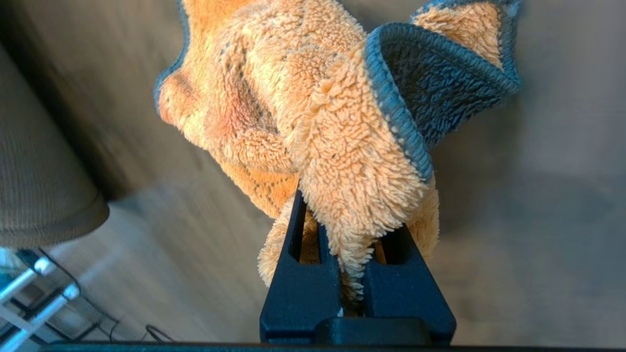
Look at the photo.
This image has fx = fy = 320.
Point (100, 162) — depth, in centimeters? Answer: Roughly 32.9 cm
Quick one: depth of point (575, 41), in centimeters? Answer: Roughly 9.8 cm
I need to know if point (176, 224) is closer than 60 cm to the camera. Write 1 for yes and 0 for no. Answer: 1
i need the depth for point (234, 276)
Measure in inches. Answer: Roughly 14.6 in
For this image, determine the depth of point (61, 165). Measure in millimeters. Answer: Roughly 295 mm
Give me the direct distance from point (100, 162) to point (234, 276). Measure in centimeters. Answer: Roughly 19.2 cm
